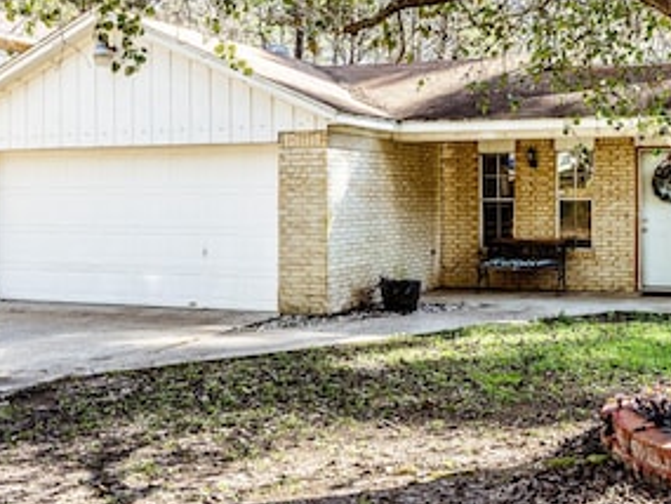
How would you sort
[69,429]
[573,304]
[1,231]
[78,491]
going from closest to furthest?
[78,491] < [69,429] < [573,304] < [1,231]

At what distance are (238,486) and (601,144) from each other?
9.63 metres

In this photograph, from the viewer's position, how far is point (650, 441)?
435 cm

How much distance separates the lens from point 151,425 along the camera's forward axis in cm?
681

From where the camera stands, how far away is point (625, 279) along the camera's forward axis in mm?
13337

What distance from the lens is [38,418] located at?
7248mm

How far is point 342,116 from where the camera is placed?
11.5 metres

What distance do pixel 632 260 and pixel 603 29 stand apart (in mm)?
6497

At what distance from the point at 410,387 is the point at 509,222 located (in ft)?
23.8

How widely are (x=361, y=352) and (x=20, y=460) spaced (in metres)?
3.82

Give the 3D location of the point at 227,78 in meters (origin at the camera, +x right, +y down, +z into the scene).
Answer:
(-1.33, -2.21, 12.09)

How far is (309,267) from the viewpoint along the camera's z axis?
39.0ft

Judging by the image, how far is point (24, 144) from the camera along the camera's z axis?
548 inches

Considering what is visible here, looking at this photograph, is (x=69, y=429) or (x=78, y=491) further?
(x=69, y=429)

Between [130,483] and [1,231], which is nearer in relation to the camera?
[130,483]

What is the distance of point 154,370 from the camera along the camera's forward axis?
29.1 ft

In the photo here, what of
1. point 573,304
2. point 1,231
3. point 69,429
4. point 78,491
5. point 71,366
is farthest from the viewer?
point 1,231

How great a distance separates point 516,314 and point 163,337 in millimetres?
4168

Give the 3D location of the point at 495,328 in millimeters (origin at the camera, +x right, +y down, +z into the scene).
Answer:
(1809, 865, 10386)

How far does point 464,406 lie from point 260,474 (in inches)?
73.0

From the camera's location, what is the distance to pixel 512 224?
46.8 feet

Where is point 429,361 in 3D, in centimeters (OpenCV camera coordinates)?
(88, 100, 857)
